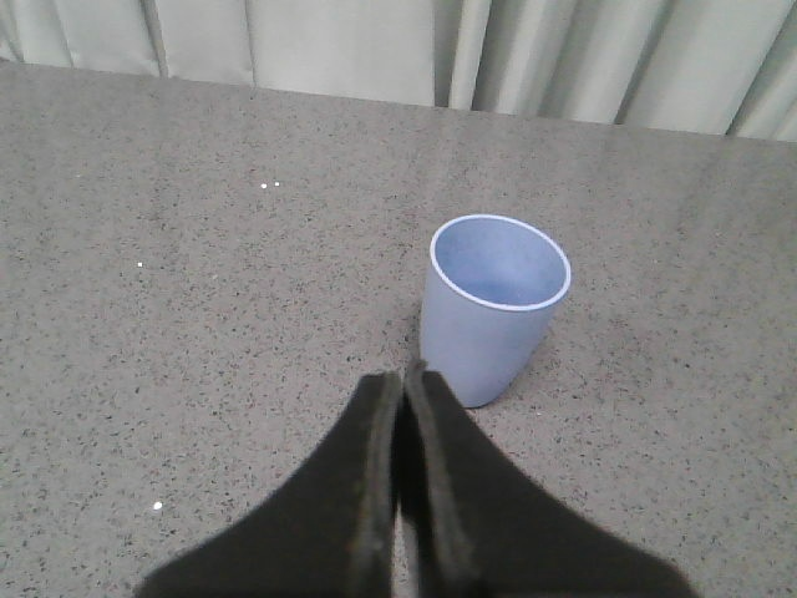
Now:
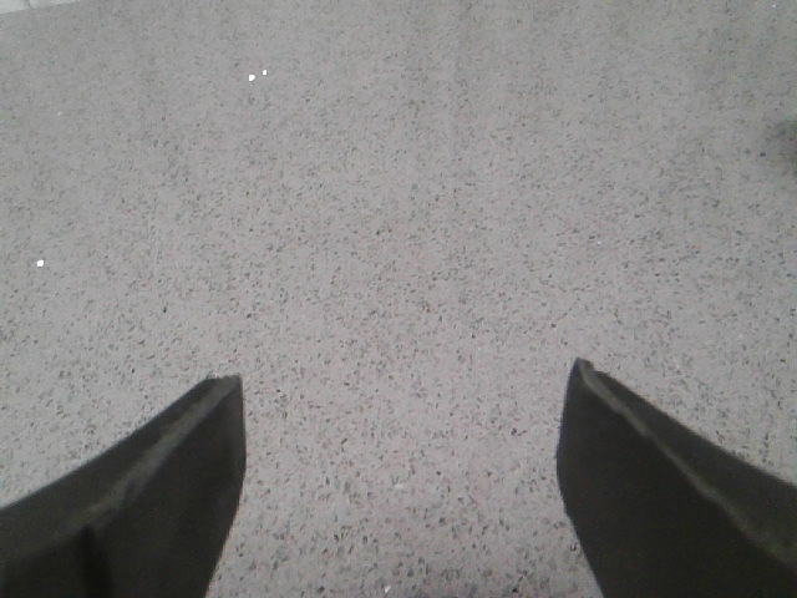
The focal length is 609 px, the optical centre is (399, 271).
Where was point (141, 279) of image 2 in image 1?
[121, 356]
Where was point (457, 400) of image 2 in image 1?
hidden
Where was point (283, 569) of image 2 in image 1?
out of view
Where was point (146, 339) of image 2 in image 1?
[114, 417]
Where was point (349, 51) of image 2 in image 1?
[355, 183]
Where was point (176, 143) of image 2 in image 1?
[182, 232]
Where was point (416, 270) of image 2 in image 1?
hidden
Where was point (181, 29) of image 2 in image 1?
[209, 124]
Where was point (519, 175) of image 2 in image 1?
hidden
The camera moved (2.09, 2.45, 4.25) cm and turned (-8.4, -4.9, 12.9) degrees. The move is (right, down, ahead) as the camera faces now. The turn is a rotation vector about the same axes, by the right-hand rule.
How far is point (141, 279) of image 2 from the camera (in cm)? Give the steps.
Same point in image 1: (121, 356)
Lens distortion: small
With the camera's turn undone = (121, 356) rotated by (8.4, 4.9, -12.9) degrees = (200, 317)
Shift in x = 200 − 141 = 59 px
Pixels from centre = 200 − 399 = -199 px
Depth = (focal length × move right − pixels from centre × move ahead) / shift = (609 × 2.09 − (-199) × 4.25) / 59 = (1272.81 − (-845.75)) / 59 = 2118.56 / 59 = 35.9 cm
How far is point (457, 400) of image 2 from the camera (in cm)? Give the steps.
Same point in image 1: hidden, so can't triangulate
Estimated depth ≈ 29.0 cm
